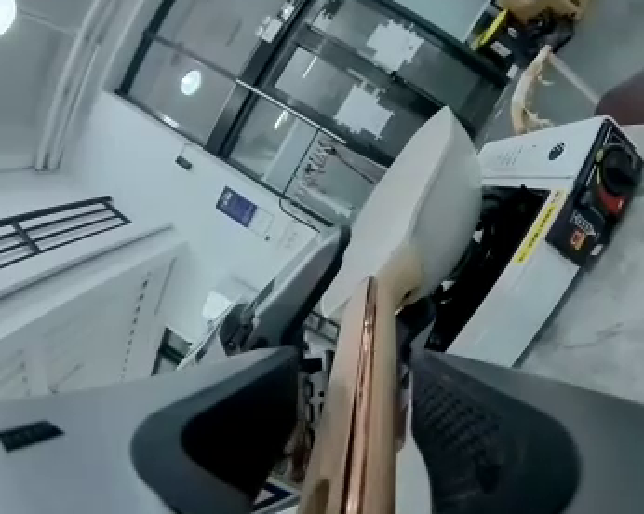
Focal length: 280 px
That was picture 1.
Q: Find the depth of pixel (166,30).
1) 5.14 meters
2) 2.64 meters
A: 2)
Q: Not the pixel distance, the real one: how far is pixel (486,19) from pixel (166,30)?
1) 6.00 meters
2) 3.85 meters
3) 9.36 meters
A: 2)
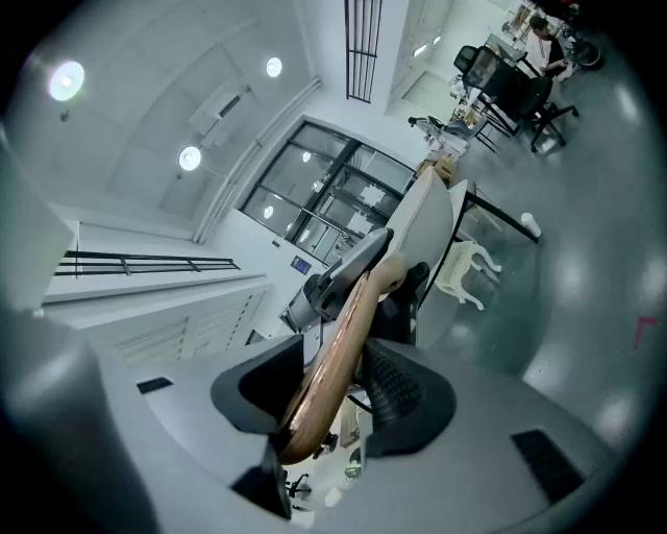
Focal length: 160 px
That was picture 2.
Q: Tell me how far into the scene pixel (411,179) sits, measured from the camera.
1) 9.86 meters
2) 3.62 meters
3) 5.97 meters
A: 2)
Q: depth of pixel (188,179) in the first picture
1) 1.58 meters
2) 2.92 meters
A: 2)
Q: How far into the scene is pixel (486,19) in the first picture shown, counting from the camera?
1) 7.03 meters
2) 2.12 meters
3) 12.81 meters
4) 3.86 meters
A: 2)
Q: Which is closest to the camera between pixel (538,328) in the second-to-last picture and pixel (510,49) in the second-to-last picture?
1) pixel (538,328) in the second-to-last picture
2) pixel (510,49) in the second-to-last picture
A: 1)
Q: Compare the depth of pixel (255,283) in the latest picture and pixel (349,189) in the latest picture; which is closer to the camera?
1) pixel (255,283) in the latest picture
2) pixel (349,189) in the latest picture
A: 1)
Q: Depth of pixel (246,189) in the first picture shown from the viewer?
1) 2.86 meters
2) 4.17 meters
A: 1)
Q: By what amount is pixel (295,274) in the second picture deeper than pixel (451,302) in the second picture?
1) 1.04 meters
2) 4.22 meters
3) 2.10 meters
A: 3)
